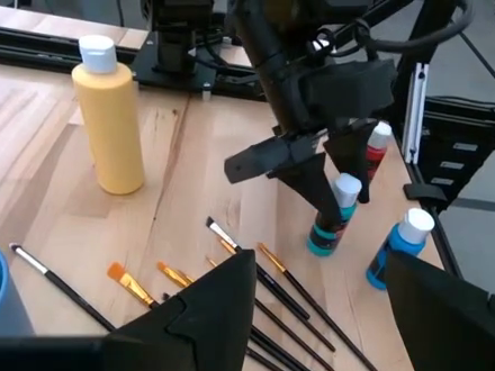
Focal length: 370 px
If columns are counted from the image's left edge, is the blue paint bottle @ column 327, row 229's column number minus the white cap @ column 98, row 51's positive or negative?
=> Positive.
Which way, leftward or rightward in the camera's view, must the blue paint bottle @ column 327, row 229 be slid to knock into the white cap @ column 98, row 51?
=> Leftward.
